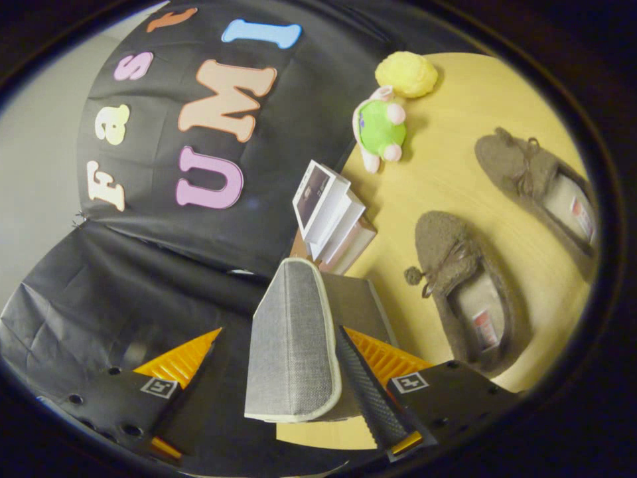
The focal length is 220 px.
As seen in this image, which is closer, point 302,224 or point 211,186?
point 302,224

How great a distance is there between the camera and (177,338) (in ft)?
2.088

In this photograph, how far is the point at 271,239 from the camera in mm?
1084

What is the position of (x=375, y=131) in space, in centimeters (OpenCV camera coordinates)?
(12.3, -24.7, 38.1)

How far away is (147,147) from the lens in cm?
67.2

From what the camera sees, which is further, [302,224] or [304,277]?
[302,224]

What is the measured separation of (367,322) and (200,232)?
101.1 cm

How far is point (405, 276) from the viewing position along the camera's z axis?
0.333 metres

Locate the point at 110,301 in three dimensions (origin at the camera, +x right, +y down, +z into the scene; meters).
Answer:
(-0.883, 0.305, 0.575)

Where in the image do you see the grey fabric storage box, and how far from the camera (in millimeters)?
[362, 302], 329 millimeters

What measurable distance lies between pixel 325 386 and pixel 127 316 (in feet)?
2.986

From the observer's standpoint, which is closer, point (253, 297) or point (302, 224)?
point (302, 224)

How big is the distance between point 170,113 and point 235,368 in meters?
1.224

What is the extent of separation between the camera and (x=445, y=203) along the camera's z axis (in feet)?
0.994

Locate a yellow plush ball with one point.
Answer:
(405,74)

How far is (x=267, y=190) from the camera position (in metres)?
0.911

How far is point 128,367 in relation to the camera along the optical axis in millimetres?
412

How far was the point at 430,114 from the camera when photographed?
1.105 feet

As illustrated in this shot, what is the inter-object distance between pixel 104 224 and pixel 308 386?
1485 millimetres

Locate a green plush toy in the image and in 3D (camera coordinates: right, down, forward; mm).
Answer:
(379, 129), at (130, -249, 374)
